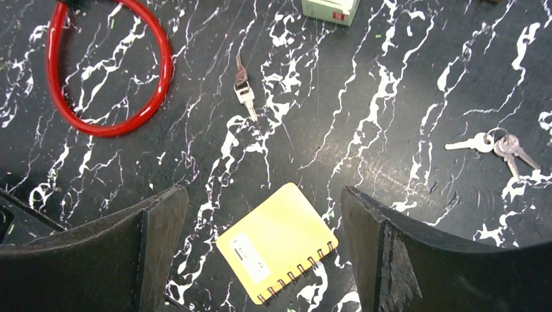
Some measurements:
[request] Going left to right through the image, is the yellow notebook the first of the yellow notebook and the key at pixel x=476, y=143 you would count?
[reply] yes
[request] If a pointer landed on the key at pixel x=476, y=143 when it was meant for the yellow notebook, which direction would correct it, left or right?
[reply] left
